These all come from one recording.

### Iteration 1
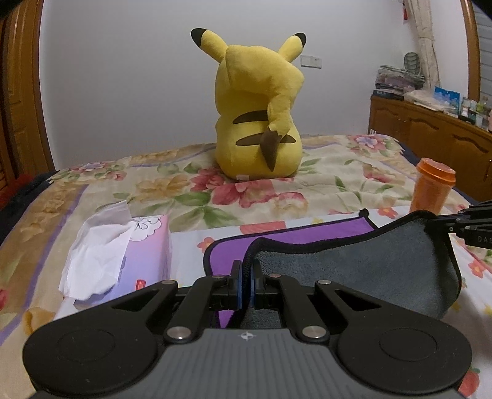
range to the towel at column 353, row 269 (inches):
8.1

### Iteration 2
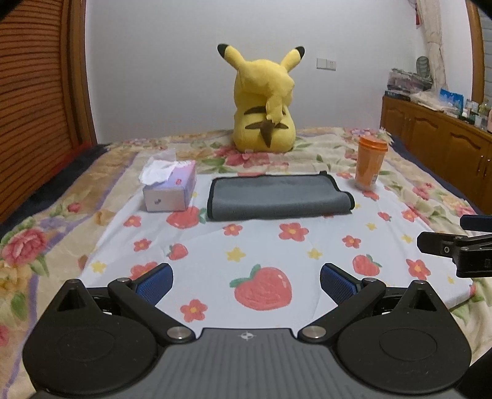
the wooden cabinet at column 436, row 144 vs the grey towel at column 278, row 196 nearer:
grey towel
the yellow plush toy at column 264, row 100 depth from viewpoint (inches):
28.6
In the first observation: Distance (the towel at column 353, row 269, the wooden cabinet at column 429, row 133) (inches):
58.2
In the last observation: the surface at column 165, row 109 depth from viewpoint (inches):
62.5
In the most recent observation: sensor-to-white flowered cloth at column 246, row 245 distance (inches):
14.6
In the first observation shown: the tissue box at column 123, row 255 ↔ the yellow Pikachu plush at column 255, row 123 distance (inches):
16.7
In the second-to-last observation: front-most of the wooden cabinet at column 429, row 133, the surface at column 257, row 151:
surface at column 257, row 151
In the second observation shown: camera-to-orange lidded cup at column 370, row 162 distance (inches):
19.6
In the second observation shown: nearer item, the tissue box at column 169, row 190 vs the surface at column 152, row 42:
tissue box at column 169, row 190
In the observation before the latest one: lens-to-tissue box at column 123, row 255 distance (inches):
8.5
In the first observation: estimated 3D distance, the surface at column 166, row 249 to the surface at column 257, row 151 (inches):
13.4
